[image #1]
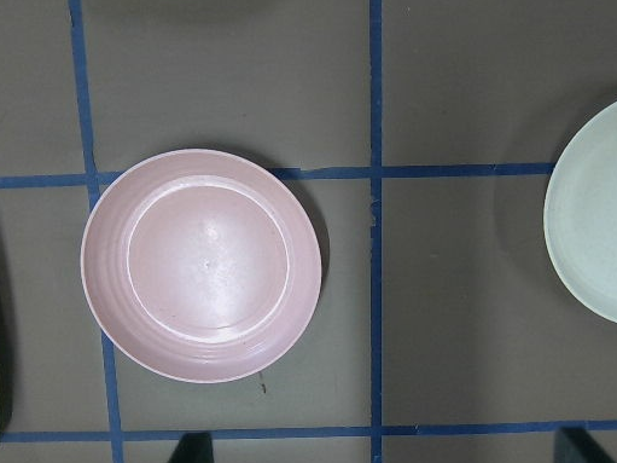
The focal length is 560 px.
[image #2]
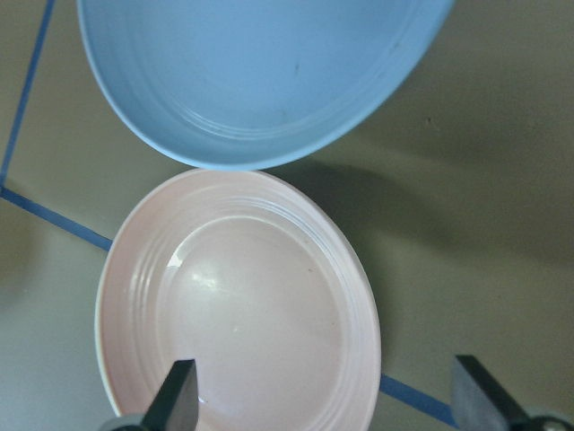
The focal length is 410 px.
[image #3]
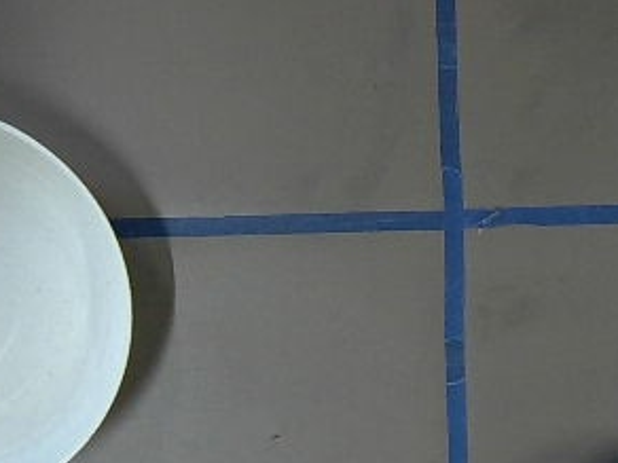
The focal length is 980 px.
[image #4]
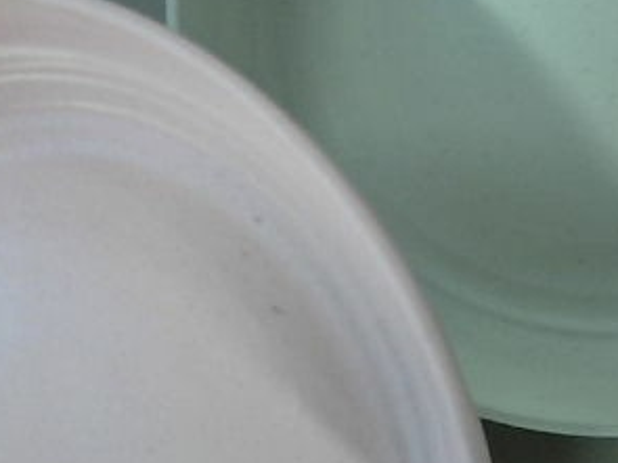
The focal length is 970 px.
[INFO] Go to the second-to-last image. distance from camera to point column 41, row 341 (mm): 521
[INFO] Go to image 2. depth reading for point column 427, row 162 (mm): 255
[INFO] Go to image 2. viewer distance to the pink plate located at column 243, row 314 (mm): 290
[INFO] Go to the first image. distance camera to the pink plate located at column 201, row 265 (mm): 500
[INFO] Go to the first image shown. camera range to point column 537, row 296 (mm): 491
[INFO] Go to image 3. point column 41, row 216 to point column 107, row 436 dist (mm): 117
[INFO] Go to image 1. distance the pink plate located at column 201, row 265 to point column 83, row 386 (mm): 162
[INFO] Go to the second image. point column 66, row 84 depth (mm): 382
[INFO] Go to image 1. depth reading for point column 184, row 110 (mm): 478
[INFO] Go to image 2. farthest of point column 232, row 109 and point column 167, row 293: point column 167, row 293
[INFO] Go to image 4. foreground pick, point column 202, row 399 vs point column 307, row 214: point column 307, row 214
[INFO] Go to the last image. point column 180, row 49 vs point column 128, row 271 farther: point column 128, row 271
